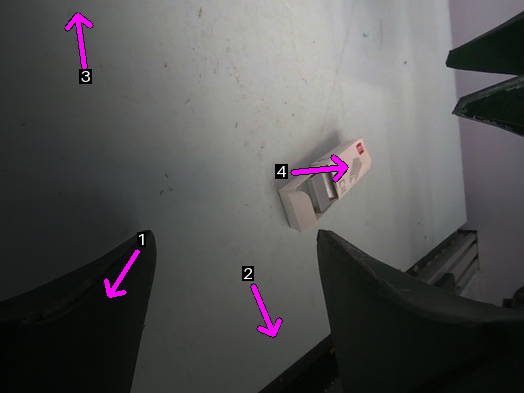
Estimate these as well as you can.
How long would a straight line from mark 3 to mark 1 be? 11.3 cm
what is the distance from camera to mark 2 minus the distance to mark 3 8.6 cm
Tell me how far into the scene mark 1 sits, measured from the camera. 9.5 cm
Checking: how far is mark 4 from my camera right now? 26.2 cm
